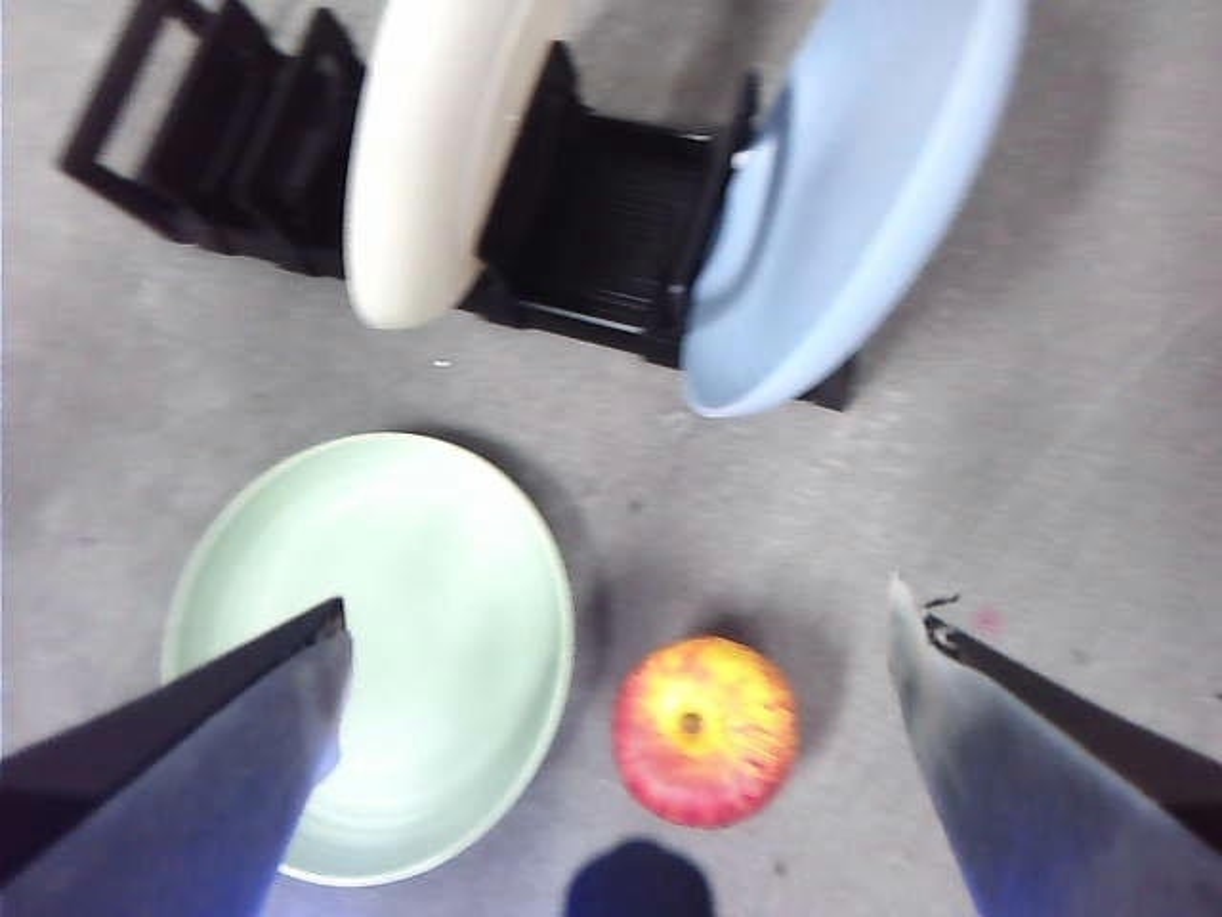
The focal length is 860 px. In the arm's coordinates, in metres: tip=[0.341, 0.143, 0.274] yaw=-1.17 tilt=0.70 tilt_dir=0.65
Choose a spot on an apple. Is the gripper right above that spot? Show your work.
Apple: pixel (705, 730)
Where the gripper would land: (728, 681)
Error right in the image ≈ -0.009 m
Error up in the image ≈ -0.018 m
Image right, in the arm's axes = (cos(yaw), sin(yaw)) = (cos(-1.17), sin(-1.17)) = (0.390, -0.921)
Image up, in the arm's axes = (-sin(yaw), cos(yaw)) = (0.921, 0.390)
Move = error right × image right + error up × image up = -0.009 × (0.390, -0.921) + (-0.018) × (0.921, 0.390) = (-0.020, 0.001) m
New position = tip + move = (0.341, 0.143) + (-0.020, 0.001) = (0.321, 0.144) m
Length of the move = √((-0.020)² + 0.001²) = 0.02002 m
Lined up (within 0.02 m)? 0.02002 ≥ 0.02, so no
